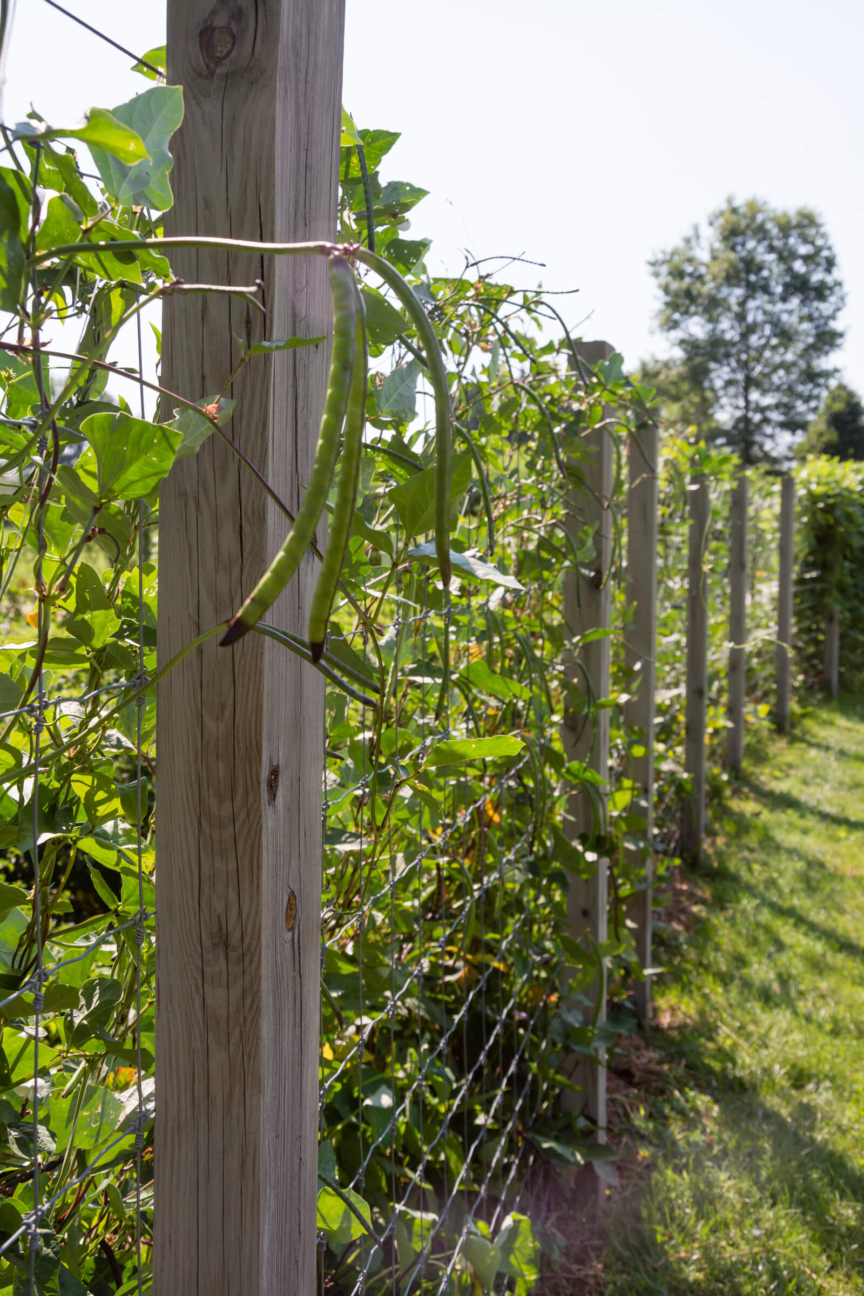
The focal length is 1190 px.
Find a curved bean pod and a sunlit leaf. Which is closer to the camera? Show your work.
Curved bean pod: at (322, 458), depth: about 54.7 cm
Sunlit leaf: at (156, 139), depth: about 64.4 cm
Depths: 54.7 < 64.4
Closer to the camera: curved bean pod
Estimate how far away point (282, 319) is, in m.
0.710
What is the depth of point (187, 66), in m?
0.695
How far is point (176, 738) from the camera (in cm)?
72.7
